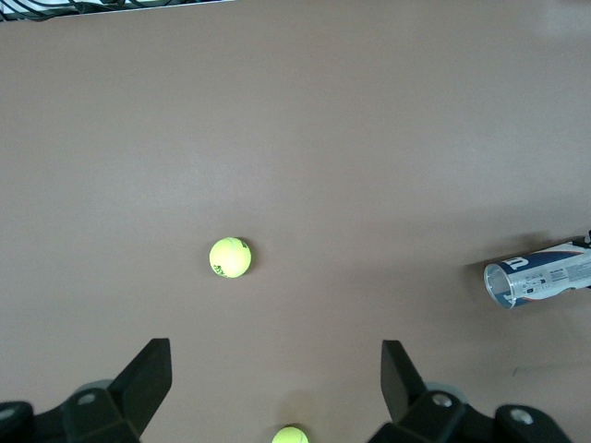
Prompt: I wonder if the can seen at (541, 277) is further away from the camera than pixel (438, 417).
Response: yes

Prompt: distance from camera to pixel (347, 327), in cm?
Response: 64.4 cm

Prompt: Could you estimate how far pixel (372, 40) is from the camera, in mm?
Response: 604 mm

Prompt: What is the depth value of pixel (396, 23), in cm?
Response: 60.1 cm

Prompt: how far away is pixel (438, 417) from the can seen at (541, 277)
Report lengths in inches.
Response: 22.5 in

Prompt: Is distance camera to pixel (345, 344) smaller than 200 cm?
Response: yes

